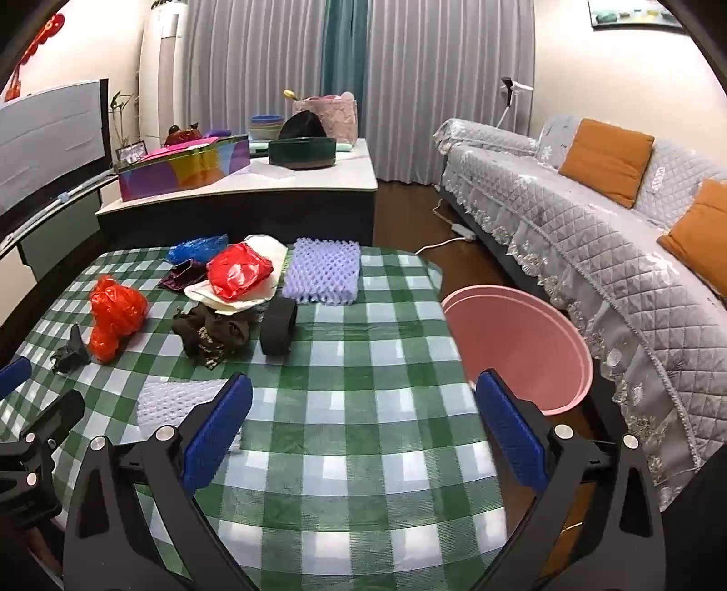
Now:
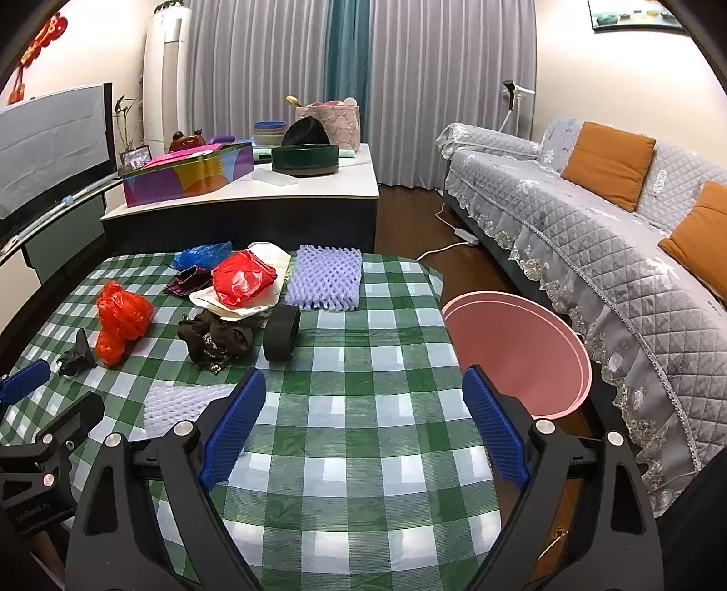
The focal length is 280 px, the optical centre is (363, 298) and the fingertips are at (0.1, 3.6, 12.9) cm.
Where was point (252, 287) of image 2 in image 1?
[248, 280]
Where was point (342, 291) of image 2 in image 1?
[340, 284]
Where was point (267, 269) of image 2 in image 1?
[264, 262]
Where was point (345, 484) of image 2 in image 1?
[345, 482]
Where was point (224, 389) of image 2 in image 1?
[218, 385]
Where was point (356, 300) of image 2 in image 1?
[354, 293]
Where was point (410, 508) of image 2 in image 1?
[413, 506]
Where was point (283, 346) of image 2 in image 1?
[280, 340]
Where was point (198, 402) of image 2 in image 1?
[193, 398]
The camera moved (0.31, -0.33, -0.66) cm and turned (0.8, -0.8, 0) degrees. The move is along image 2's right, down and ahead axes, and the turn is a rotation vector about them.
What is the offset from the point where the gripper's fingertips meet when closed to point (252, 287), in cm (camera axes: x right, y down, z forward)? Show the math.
Same point in image 1: (248, 280)
Lens distortion: small
With the camera's turn undone = (248, 280) rotated by (-0.8, 0.8, 0) degrees = (253, 284)
Shift in y = 284 - 287 = -3 px, too small to triangulate
Depth ≈ 29.3 cm
Right of the camera ≈ -12.3 cm
Down from the camera ≈ -1.2 cm
Offset = (right, down, depth) - fingertips = (-12.3, -1.2, 29.3) - (0.1, 3.6, 12.9) = (-12.4, -4.8, 16.4) cm
If I closed now, would that point be between the fingertips? no
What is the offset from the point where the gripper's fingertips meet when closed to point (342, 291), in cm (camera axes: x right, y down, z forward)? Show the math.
Same point in image 1: (340, 284)
Lens distortion: small
With the camera's turn undone = (340, 284) rotated by (-0.8, 0.8, 0) degrees = (344, 288)
Shift in y = 288 - 291 = -3 px, too small to triangulate
Depth ≈ 33.6 cm
Right of the camera = (x - centre x) × depth / focal length = (342 - 363) × 33.6 / 280 = -2.5 cm
Down from the camera = (y - centre y) × depth / focal length = (291 - 298) × 33.6 / 280 = -0.8 cm
Offset = (right, down, depth) - fingertips = (-2.5, -0.8, 33.6) - (0.1, 3.6, 12.9) = (-2.6, -4.4, 20.7) cm
If I closed now, would that point be between the fingertips? no
